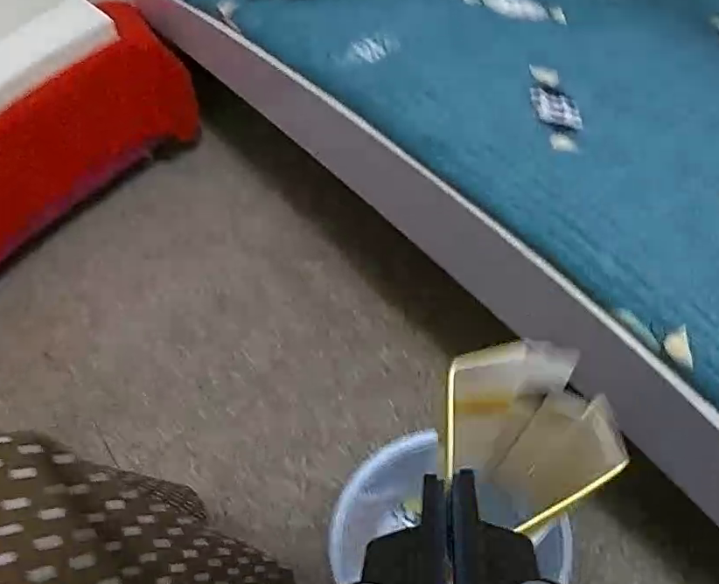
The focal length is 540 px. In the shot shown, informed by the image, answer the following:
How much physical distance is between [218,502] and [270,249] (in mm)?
484

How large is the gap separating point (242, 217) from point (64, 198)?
1.350 feet

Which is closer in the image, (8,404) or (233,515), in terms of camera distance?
(233,515)

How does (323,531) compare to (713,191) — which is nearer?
(713,191)

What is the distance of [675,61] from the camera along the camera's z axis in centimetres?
68.9

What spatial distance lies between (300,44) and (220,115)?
646 mm

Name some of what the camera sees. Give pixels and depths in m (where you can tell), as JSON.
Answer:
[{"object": "pale blue trash bin", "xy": [359, 497], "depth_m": 0.533}, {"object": "crumpled beige wrapper", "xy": [551, 435]}]

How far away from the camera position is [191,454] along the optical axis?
0.822 metres

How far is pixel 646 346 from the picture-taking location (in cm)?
43.7

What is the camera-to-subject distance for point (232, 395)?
34.44 inches

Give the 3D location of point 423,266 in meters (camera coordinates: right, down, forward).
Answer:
(0.118, -0.048, 0.994)

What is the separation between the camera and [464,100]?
61.0 centimetres

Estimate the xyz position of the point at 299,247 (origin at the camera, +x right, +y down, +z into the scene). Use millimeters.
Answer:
(-117, -86, 1038)

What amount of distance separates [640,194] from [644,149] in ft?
0.285

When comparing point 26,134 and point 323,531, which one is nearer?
point 323,531

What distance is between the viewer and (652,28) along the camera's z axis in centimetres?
75.4

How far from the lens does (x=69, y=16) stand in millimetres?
939

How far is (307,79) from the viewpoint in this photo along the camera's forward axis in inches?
26.88
